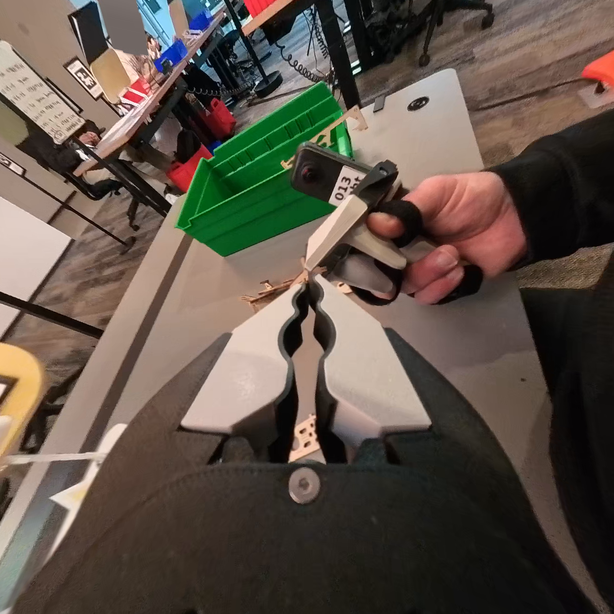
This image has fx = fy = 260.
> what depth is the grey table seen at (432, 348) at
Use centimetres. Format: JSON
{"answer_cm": 25.1}
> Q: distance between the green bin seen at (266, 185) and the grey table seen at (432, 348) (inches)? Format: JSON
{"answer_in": 11.7}
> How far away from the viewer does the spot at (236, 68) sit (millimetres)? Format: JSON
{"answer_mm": 3508}
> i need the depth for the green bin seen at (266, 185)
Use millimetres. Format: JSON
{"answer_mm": 361}
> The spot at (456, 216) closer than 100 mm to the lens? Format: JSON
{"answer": false}
